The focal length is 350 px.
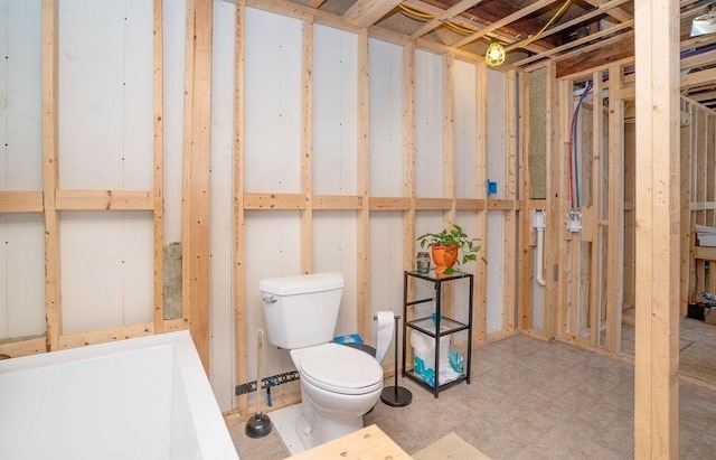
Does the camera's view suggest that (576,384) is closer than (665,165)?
No

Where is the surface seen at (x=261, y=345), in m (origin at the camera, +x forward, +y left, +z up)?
(1.98, 0.54, -0.65)

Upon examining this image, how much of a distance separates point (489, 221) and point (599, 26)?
1.71 m

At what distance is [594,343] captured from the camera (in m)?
3.00

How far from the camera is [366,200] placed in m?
2.44

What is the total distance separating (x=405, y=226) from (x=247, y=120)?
1325 millimetres

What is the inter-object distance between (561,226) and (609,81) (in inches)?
49.4

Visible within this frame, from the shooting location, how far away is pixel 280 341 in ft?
6.48

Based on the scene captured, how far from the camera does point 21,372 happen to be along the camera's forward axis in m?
1.37

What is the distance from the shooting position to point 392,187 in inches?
105

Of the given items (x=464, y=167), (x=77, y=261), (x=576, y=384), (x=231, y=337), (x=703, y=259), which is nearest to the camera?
(x=77, y=261)

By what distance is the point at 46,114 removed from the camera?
5.12 feet

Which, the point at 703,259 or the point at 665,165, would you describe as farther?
the point at 703,259

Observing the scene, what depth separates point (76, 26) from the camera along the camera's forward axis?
1.67 m

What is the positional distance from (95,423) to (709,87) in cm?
561

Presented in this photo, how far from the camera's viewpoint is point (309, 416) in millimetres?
1926

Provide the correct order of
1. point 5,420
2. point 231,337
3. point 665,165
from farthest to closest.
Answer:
point 231,337
point 5,420
point 665,165

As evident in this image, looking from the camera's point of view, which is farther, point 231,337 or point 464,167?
point 464,167

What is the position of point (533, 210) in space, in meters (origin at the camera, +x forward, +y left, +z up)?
(3.29, -1.64, 0.18)

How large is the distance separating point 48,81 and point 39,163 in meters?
0.37

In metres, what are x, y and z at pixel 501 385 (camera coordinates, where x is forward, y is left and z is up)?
(2.43, -0.99, -1.07)

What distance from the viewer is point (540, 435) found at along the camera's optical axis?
1892mm

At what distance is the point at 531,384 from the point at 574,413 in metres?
0.35
